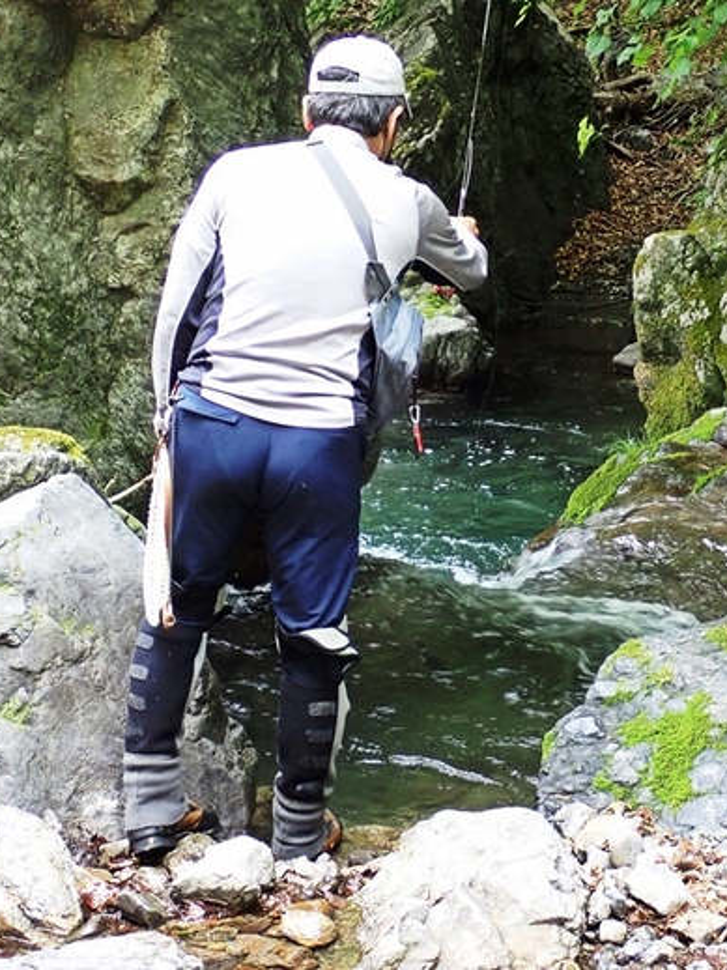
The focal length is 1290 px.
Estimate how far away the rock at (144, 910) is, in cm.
332.4
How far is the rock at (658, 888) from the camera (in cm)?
328.1
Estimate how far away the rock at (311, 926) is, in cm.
330.3
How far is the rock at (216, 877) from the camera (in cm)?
343.2
